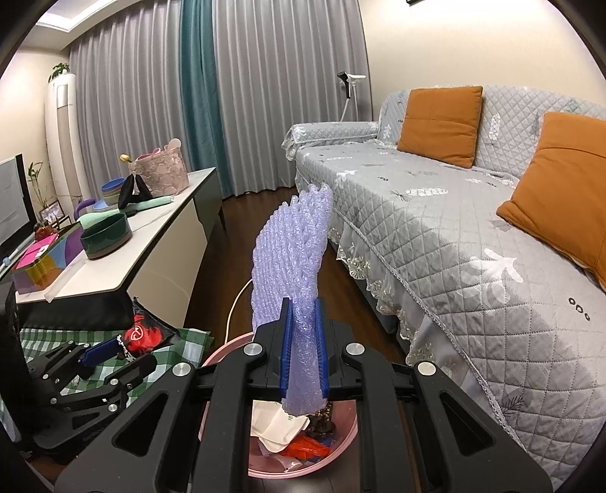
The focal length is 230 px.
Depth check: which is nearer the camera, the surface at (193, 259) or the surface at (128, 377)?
surface at (128, 377)
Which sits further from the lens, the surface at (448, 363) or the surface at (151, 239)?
surface at (151, 239)
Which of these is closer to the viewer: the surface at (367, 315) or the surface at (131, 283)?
surface at (131, 283)
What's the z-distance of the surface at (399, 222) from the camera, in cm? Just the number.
43.8
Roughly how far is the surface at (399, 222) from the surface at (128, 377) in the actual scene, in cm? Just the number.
48.0
